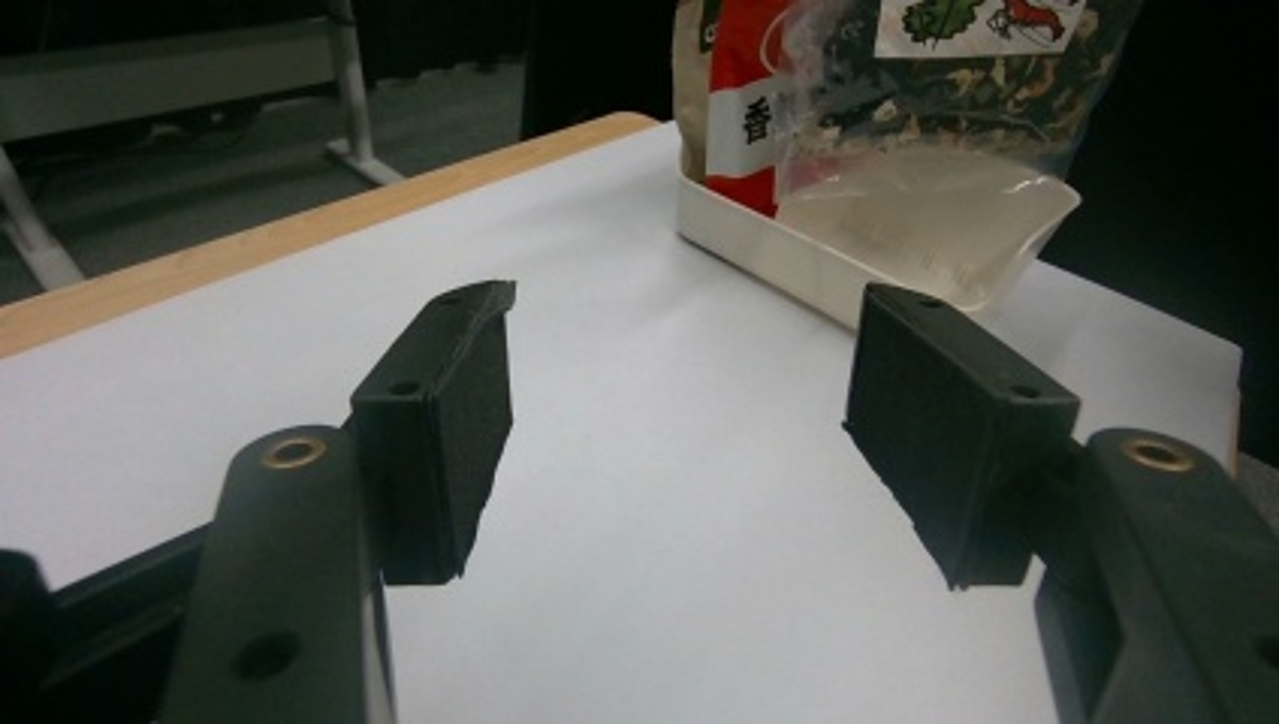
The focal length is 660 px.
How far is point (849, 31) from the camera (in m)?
0.35
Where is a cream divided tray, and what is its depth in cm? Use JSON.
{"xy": [942, 227], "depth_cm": 43.4}
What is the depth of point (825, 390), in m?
0.38
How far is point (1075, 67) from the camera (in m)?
0.33
